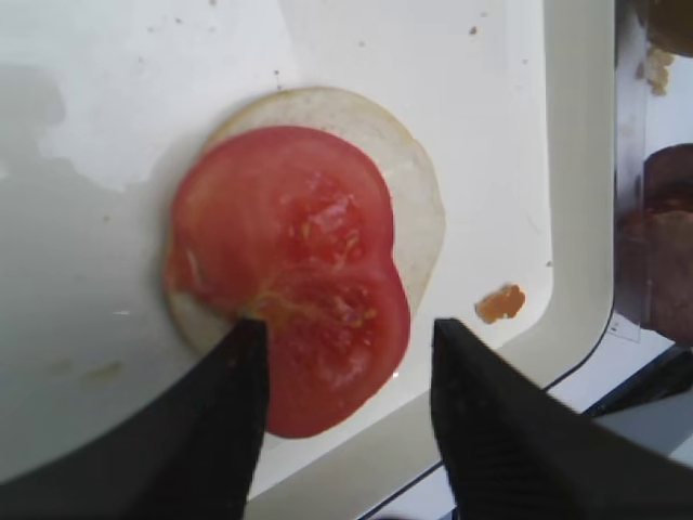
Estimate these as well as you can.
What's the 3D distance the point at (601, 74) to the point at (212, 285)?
163 millimetres

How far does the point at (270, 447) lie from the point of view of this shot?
180 millimetres

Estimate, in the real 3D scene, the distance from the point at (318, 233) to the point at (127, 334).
59 millimetres

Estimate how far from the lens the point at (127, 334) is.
146 millimetres

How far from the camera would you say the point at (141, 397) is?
152 millimetres

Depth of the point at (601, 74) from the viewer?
202 millimetres

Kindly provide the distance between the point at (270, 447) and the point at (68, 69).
129 millimetres

